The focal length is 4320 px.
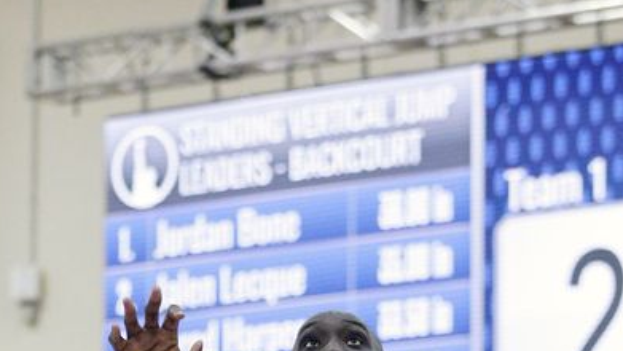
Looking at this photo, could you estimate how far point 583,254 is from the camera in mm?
15171

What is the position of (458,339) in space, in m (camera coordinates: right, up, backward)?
(0.53, -0.59, -15.56)

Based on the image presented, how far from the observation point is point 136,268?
17133 mm

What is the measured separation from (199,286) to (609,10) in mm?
2403

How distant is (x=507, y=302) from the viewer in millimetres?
15433

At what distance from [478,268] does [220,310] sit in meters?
1.33

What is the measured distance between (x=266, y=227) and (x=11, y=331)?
255 cm

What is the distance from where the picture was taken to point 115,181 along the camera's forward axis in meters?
17.5

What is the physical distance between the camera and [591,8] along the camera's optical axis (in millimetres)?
14997

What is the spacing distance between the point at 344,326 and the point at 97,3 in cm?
1138

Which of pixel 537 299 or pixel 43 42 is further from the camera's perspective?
pixel 43 42

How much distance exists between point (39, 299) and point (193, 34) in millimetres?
2277

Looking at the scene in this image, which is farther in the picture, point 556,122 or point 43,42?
point 43,42

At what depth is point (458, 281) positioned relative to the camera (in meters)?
15.6

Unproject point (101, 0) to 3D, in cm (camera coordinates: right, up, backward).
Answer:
(-90, 75, -1852)

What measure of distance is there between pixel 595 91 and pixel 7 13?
4494mm

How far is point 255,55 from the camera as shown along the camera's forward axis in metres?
16.3

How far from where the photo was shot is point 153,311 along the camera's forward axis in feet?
21.5

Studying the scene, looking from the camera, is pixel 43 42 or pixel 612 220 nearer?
pixel 612 220

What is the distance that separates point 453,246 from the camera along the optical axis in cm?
1566

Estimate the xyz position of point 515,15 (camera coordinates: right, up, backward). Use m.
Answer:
(0.72, 0.56, -15.25)
